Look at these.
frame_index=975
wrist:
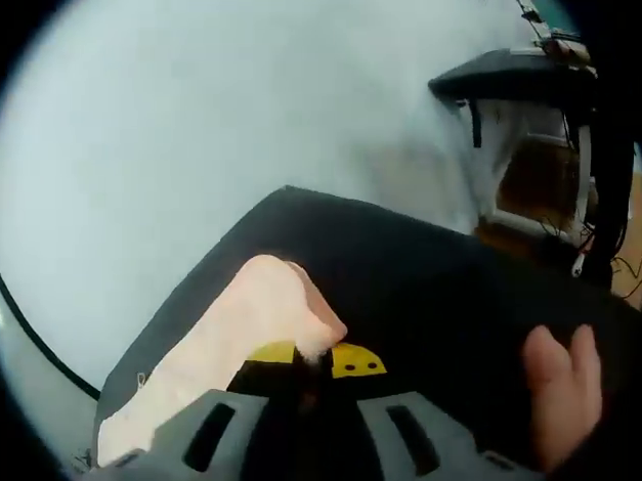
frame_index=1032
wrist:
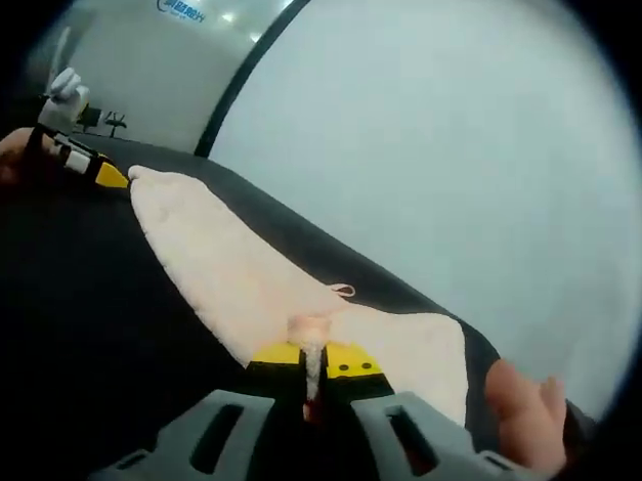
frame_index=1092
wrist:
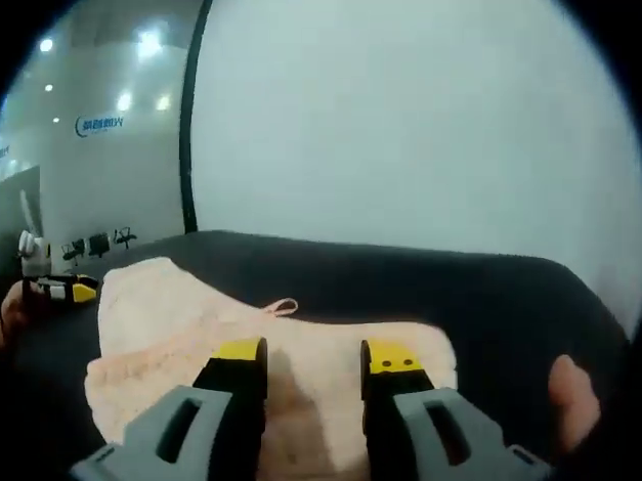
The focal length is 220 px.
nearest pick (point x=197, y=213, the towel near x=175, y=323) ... the towel near x=175, y=323
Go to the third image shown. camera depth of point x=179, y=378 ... 10.1 centimetres
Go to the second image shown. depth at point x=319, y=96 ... 57.3 centimetres
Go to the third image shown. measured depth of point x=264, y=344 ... 10.4 centimetres
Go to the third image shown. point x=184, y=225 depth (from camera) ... 85.9 centimetres
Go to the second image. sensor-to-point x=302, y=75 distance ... 59.1 centimetres
